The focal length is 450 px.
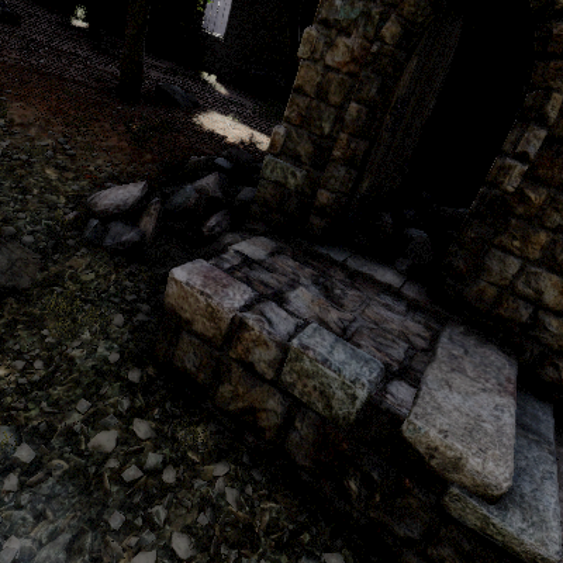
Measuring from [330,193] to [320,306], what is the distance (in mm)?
1765

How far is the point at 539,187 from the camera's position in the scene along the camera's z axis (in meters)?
4.97

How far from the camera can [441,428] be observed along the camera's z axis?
3863 millimetres

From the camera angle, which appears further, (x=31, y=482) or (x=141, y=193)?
(x=141, y=193)

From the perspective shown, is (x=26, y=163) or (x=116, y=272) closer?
(x=116, y=272)

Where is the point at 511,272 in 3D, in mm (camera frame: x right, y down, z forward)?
(2625, -136, 5348)

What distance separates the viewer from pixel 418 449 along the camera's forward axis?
12.7 ft

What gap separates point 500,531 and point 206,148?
26.3 feet

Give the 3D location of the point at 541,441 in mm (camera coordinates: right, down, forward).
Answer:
(2515, 1526, 4708)

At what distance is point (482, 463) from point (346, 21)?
488cm

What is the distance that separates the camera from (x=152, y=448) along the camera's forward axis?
4479mm

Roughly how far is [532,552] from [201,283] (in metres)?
3.45

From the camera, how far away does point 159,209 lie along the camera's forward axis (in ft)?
21.0

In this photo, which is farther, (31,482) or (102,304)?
(102,304)

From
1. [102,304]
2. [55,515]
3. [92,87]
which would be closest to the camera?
[55,515]

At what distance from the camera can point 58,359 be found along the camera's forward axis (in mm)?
4833

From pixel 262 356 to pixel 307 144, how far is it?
121 inches

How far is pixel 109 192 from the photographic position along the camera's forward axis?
6.76 meters

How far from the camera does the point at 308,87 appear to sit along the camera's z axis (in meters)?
5.73

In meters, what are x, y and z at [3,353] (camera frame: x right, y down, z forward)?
(-2.96, 0.75, 4.70)

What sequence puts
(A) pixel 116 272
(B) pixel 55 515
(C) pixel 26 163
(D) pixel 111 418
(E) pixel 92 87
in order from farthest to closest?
(E) pixel 92 87 → (C) pixel 26 163 → (A) pixel 116 272 → (D) pixel 111 418 → (B) pixel 55 515

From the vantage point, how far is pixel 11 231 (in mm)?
5978

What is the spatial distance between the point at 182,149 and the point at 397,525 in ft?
24.3
